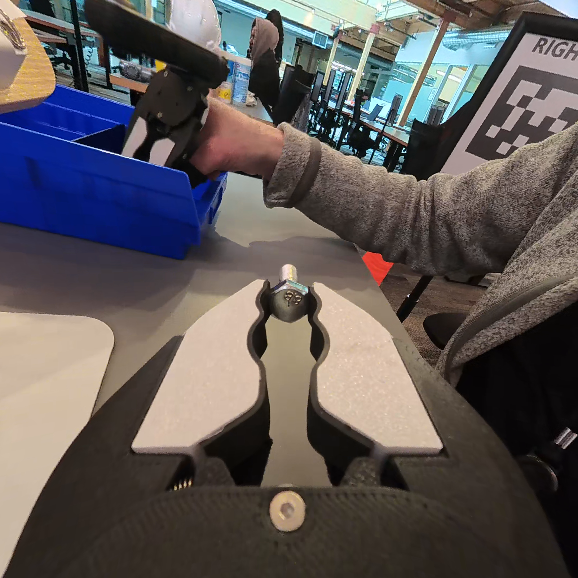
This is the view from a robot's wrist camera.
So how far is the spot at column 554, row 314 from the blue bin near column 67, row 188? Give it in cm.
approximately 46.2 cm
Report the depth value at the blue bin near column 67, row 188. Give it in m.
approximately 0.281 m
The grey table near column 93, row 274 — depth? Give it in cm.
approximately 28.2 cm
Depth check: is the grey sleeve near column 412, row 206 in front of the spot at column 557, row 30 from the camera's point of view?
yes
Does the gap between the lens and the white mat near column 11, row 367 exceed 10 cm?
yes
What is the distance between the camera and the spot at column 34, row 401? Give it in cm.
approximately 17.3 cm
